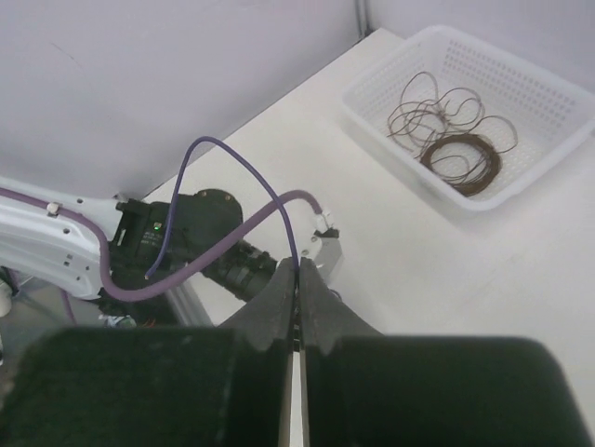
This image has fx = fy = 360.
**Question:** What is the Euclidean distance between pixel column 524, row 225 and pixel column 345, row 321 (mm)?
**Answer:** 594

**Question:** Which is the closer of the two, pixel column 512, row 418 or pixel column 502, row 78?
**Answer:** pixel column 512, row 418

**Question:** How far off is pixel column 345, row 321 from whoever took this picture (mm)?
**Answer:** 84

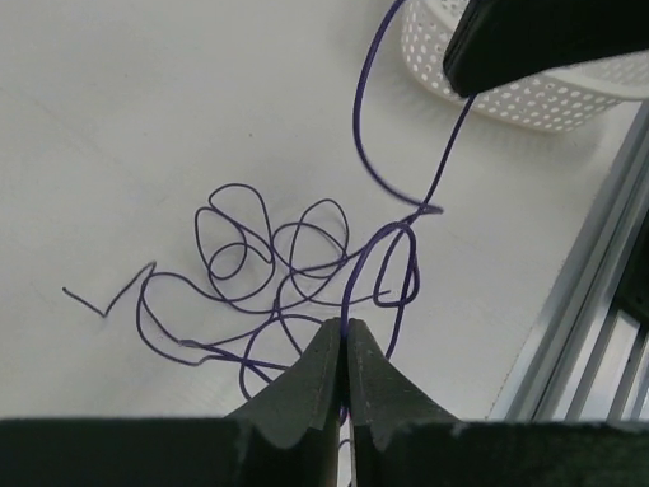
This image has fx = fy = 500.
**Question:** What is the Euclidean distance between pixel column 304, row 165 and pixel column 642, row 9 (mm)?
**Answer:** 272

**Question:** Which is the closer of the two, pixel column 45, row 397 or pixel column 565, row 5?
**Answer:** pixel column 565, row 5

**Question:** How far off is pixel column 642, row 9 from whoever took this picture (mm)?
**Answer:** 135

